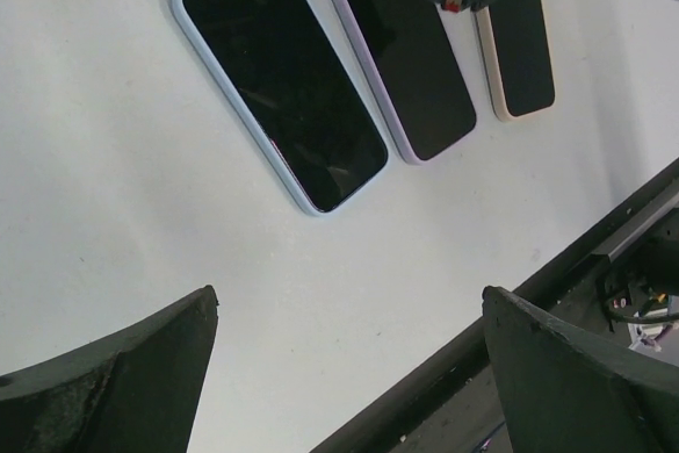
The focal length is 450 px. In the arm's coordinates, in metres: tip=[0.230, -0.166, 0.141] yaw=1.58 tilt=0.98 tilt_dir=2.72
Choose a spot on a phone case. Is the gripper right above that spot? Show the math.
Phone case: at (275, 159)
Where the gripper would land: (226, 270)
Offset right in the picture ≈ 0.028 m
Offset up in the picture ≈ 0.065 m
Picture right, in the arm's axes = (cos(yaw), sin(yaw)) = (cos(1.58), sin(1.58)) = (-0.009, 1.000)
Picture up, in the arm's axes = (-sin(yaw), cos(yaw)) = (-1.000, -0.009)
Move = offset right × picture right + offset up × picture up = 0.028 × (-0.009, 1.000) + 0.065 × (-1.000, -0.009) = (-0.065, 0.027) m
Target = tip + move = (0.230, -0.166) + (-0.065, 0.027) = (0.165, -0.139) m
Length of the move = √((-0.065)² + 0.027²) = 0.070 m
Lined up (within 0.02 m)? 0.070 ≥ 0.02, so no
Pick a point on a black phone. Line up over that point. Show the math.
Black phone: at (513, 35)
Where the gripper would land: (226, 270)
Offset right in the picture ≈ 0.237 m
Offset up in the picture ≈ 0.185 m
Picture right, in the arm's axes = (cos(yaw), sin(yaw)) = (cos(1.58), sin(1.58)) = (-0.009, 1.000)
Picture up, in the arm's axes = (-sin(yaw), cos(yaw)) = (-1.000, -0.009)
Move = offset right × picture right + offset up × picture up = 0.237 × (-0.009, 1.000) + 0.185 × (-1.000, -0.009) = (-0.187, 0.235) m
Target = tip + move = (0.230, -0.166) + (-0.187, 0.235) = (0.043, 0.069) m
Length of the move = √((-0.187)² + 0.235²) = 0.300 m
Lined up before moving (within 0.02 m)? 0.300 ≥ 0.02, so no
